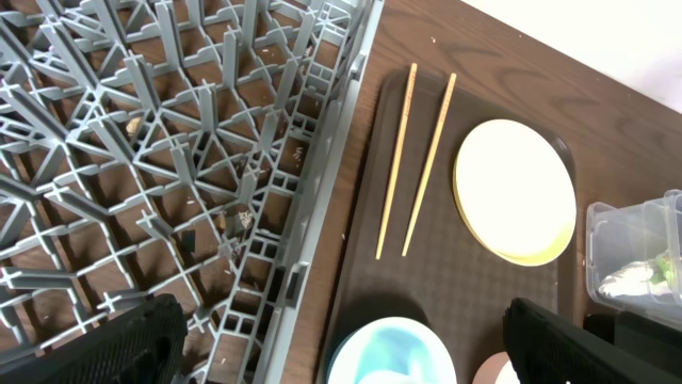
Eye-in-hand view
- end effector aim correction toward the dish rack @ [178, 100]: 155 mm left / 7 mm up
- gap fingertips the yellow plate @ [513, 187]: 413 mm
- range to the dish rack: 322 mm
